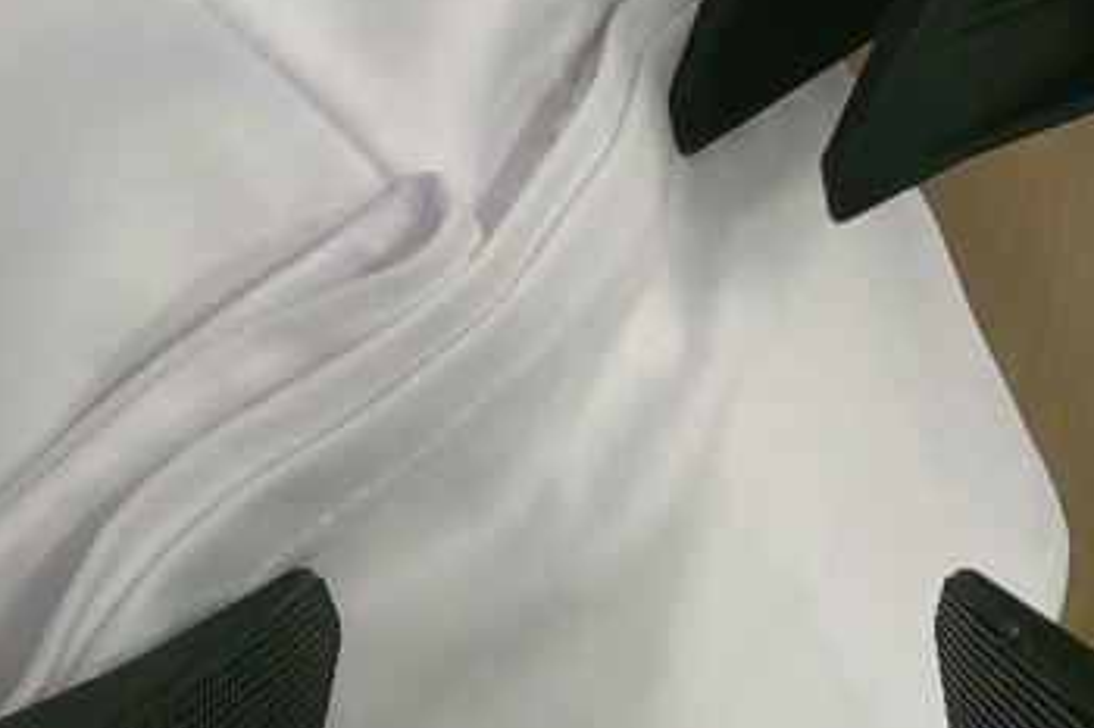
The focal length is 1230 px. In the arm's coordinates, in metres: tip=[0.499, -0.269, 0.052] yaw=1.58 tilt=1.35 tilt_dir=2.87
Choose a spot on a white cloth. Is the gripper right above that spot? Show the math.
White cloth: at (45, 51)
Going straight down, the gripper lands at: (441, 615)
Gap right in the image: about -0.066 m
Gap up in the image: about 0.055 m
Image right, in the arm's axes = (cos(yaw), sin(yaw)) = (cos(1.58), sin(1.58)) = (-0.009, 1.000)
Image up, in the arm's axes = (-sin(yaw), cos(yaw)) = (-1.000, -0.009)
Move = gap right * image right + gap up * image up = -0.066 * (-0.009, 1.000) + 0.055 * (-1.000, -0.009) = (-0.054, -0.066) m
Target = tip + move = (0.499, -0.269) + (-0.054, -0.066) = (0.445, -0.335) m
Length of the move = sqrt((-0.054)^2 + (-0.066)^2) = 0.085 m
Lined up (within 0.02 m)? 0.085 >= 0.02, so no
